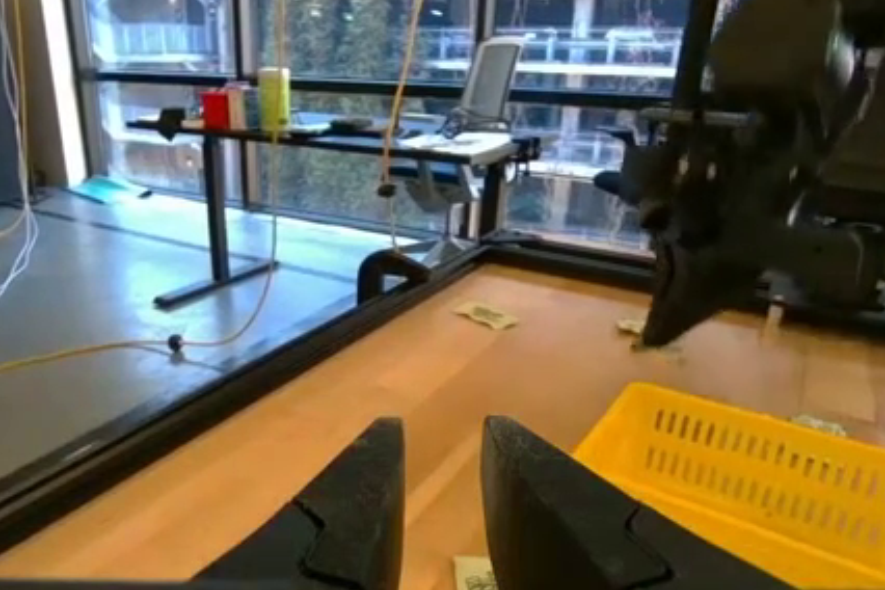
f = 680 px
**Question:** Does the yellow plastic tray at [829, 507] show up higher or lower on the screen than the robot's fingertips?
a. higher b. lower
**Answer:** b

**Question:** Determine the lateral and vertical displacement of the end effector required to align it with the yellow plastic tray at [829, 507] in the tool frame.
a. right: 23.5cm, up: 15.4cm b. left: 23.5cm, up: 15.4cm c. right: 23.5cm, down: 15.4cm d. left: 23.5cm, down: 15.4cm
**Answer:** c

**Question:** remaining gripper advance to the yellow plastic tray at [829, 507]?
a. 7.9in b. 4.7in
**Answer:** a

